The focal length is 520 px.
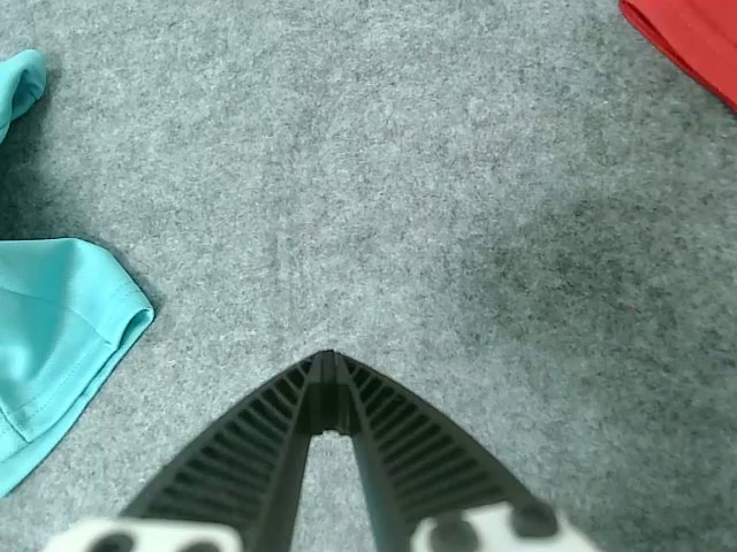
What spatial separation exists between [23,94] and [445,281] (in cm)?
24.2

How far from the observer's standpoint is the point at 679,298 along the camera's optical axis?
20.3 cm

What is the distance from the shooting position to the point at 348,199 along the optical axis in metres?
0.238

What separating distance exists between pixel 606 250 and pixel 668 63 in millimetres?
83

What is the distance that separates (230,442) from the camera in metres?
0.098

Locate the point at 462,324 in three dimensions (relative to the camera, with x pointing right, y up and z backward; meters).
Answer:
(0.041, -0.020, -0.220)

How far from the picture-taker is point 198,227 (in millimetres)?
253

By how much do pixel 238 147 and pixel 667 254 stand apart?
0.195 m

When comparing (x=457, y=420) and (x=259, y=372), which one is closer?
(x=457, y=420)

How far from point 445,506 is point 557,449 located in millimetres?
142

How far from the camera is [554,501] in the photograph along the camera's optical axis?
20.2 cm

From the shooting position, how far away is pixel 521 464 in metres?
0.207

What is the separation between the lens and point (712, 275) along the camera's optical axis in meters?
0.202

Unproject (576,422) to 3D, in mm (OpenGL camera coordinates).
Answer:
(82, -57, -205)

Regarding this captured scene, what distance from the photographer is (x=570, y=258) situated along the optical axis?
0.702ft

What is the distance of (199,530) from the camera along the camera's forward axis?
0.076 metres

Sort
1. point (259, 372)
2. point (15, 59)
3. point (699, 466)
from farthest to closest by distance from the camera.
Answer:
1. point (15, 59)
2. point (259, 372)
3. point (699, 466)

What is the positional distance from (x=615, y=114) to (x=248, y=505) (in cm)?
21.0

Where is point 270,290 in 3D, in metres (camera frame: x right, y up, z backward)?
(-0.045, -0.006, -0.240)

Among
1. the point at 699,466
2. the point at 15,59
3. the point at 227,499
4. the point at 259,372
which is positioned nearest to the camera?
the point at 227,499

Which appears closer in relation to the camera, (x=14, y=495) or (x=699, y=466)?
(x=699, y=466)

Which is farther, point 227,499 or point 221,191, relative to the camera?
point 221,191

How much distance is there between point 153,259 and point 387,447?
198 millimetres
